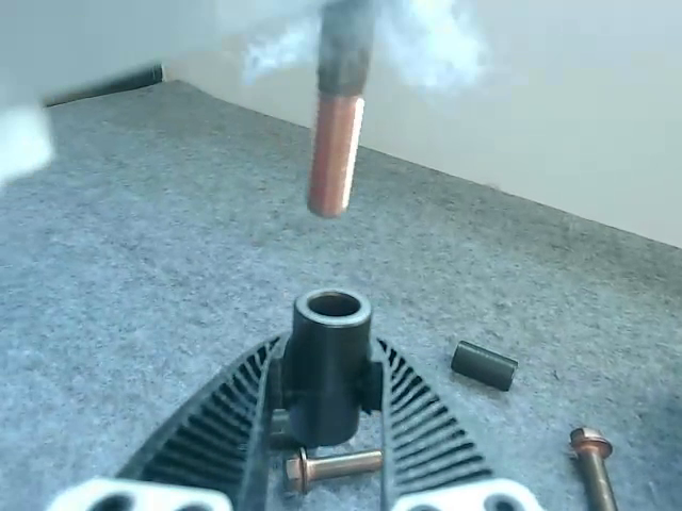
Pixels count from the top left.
Determine the distance from the spare sleeve at (485, 365) to the black sleeve at (331, 366). Report lengths in cm.
Answer:
About 17.7 cm, straight-line.
How far off is the surface at (93, 264) from the surface at (496, 327), in cm?
Answer:
I'd say 28.6 cm.
whats closer to the camera the black sleeve at (331, 366) or the spare sleeve at (485, 365)
Answer:
The black sleeve is closest.
So how far away from us is the surface at (603, 219) in this picture, in cm?
Answer:
Roughly 44.3 cm from the viewpoint.
Can you estimate how far the surface at (213, 326) is from the surface at (622, 254), in cm?
Answer:
Best guess: 32.9 cm.
